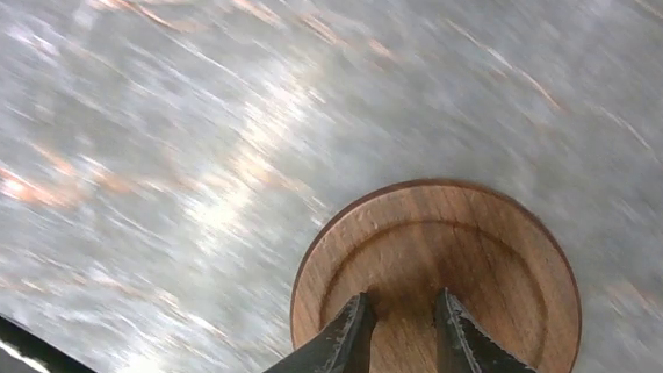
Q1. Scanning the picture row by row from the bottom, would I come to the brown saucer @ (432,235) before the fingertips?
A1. no

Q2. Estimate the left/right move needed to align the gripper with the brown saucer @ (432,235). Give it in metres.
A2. 0.009 m to the right

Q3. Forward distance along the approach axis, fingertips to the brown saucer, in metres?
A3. ~0.016 m

